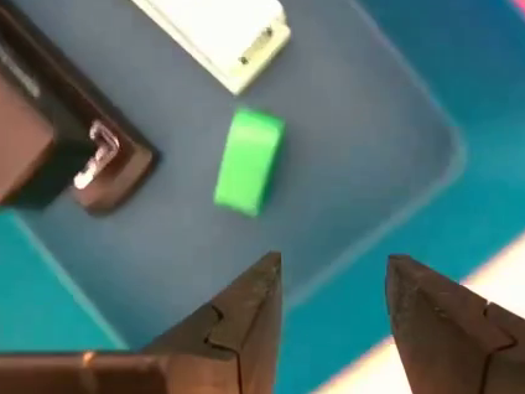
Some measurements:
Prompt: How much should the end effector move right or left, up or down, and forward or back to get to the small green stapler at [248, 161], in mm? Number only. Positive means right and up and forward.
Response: -27, 17, 46

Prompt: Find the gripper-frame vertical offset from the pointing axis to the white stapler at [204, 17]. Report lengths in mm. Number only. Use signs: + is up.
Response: 65

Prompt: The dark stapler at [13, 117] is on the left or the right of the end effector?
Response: left

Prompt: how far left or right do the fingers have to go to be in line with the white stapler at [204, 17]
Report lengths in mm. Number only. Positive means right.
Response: -39

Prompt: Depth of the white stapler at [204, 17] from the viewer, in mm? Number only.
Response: 128

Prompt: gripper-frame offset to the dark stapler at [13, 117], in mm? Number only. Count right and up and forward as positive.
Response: -90, 38, 17

